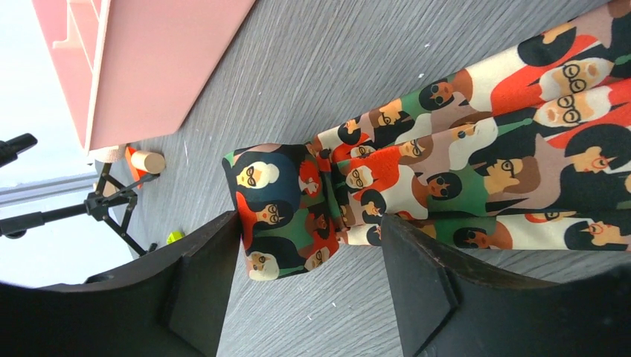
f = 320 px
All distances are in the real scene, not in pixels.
| dist the point at (370, 45) to the point at (280, 256) | 0.10 metres |
| camera range to the point at (521, 60) | 0.10 metres |
| greater camera distance (the point at (516, 135), the point at (280, 256)) | the point at (280, 256) |
| the point at (370, 45) depth (from camera) | 0.15 metres |
| the point at (276, 113) or the point at (407, 285) farther away | the point at (276, 113) |
